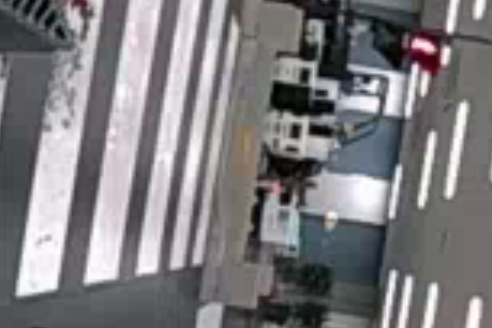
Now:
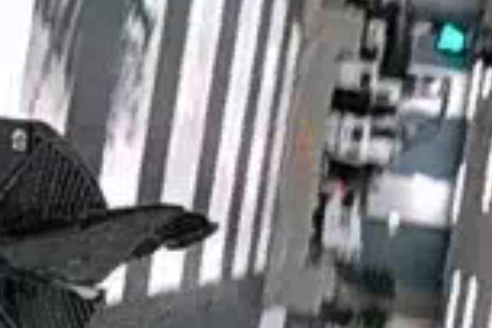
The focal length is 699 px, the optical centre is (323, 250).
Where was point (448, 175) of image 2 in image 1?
[386, 172]
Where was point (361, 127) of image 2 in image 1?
[300, 123]
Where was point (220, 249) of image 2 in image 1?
[158, 240]
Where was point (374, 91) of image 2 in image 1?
[313, 88]
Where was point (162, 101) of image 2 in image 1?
[100, 92]
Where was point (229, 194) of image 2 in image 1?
[168, 186]
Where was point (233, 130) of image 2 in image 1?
[171, 122]
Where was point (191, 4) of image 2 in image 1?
out of view
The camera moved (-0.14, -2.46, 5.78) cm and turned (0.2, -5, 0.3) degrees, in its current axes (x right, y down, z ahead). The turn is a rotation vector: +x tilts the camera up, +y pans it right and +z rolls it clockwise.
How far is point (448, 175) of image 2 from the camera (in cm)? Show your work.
Same point in image 1: (386, 172)
Lens distortion: small
Corrected for the turn = (386, 172) rotated by (-0.2, 5, -0.3) degrees = (448, 173)
Parallax in y = 173 - 175 = -2 px, too small to triangulate
Depth by eye ~ 969.9 cm
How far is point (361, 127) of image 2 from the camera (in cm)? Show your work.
Same point in image 1: (300, 123)
Lens distortion: small
Corrected for the turn = (300, 123) rotated by (-0.2, 5, -0.3) degrees = (360, 125)
Parallax in y = 125 - 127 = -2 px, too small to triangulate
Depth by eye ~ 810.5 cm
